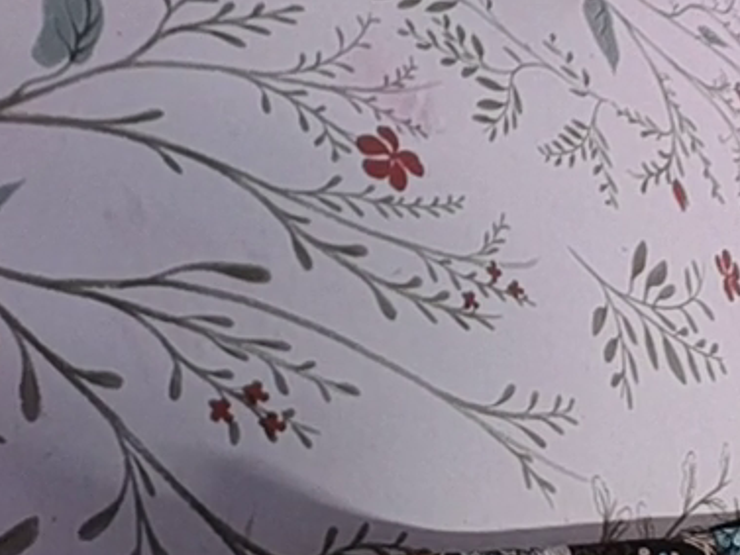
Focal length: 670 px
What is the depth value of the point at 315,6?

138mm

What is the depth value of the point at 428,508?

114mm

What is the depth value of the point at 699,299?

179mm

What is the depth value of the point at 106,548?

85mm

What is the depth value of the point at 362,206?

127mm

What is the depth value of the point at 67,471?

86mm

